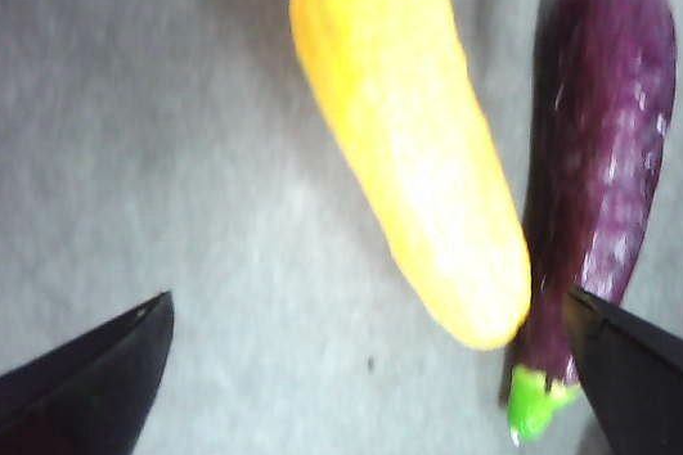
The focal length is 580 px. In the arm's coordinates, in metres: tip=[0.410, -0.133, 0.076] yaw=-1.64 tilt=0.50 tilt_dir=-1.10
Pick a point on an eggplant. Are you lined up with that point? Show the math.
Eggplant: pixel (606, 152)
Where the gripper would land: (290, 255)
Gap right in the picture ~ 0.097 m
Gap up in the picture ~ 0.032 m
Picture right, in the arm's axes = (cos(yaw), sin(yaw)) = (cos(-1.64), sin(-1.64)) = (-0.069, -0.998)
Picture up, in the arm's axes = (-sin(yaw), cos(yaw)) = (0.998, -0.069)
Move = gap right * picture right + gap up * picture up = 0.097 * (-0.069, -0.998) + 0.032 * (0.998, -0.069) = (0.025, -0.099) m
Goal = tip + move = (0.410, -0.133) + (0.025, -0.099) = (0.435, -0.232) m
Length of the move = sqrt(0.025**2 + (-0.099)**2) = 0.102 m
Lined up (within 0.02 m)? 0.102 >= 0.02, so no
